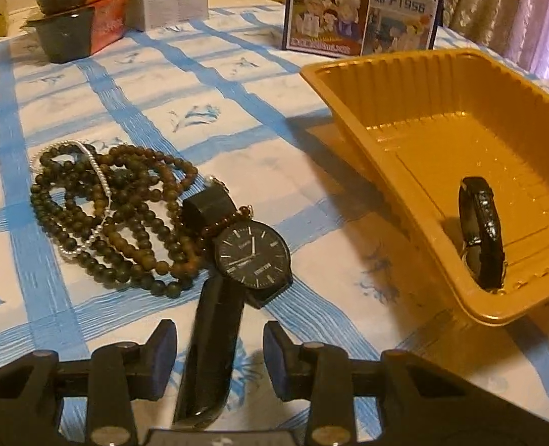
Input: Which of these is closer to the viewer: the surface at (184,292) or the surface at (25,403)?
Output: The surface at (25,403)
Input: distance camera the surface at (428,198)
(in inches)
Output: About 11.0 inches
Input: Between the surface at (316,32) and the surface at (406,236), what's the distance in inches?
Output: About 15.3 inches
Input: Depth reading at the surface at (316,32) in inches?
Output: About 19.9 inches
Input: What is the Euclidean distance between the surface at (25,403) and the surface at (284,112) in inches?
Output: About 13.6 inches
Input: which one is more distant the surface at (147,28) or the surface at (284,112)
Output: The surface at (147,28)
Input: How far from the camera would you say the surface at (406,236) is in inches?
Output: About 9.8 inches
